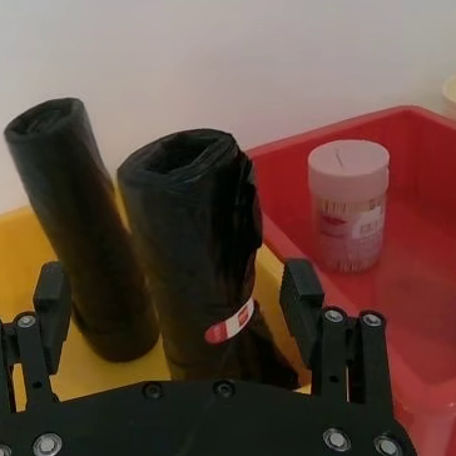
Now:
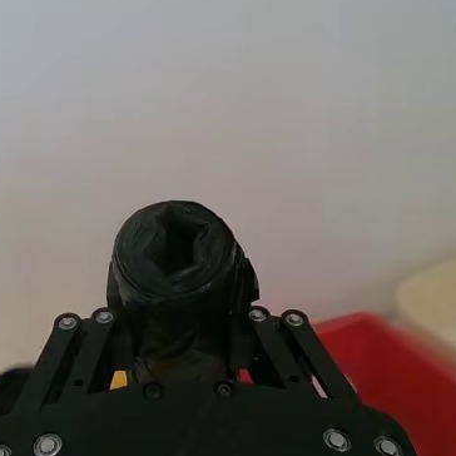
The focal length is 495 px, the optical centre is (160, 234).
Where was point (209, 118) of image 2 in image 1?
out of view
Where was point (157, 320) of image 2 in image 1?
moved
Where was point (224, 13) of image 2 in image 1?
out of view
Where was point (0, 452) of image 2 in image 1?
on the gripper
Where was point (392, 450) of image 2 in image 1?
on the gripper
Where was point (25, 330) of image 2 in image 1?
hidden
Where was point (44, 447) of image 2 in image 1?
on the gripper
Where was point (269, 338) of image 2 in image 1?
on the gripper
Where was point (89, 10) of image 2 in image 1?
out of view
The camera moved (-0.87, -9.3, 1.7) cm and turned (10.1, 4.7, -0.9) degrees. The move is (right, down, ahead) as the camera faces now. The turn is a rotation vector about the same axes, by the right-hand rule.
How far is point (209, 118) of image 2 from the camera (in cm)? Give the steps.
Same point in image 1: out of view, so can't triangulate
Depth by eye ≈ 37.2 cm
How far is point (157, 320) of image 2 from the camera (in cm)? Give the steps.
Same point in image 1: it moved, so can't triangulate
Depth by eye ≈ 15.4 cm
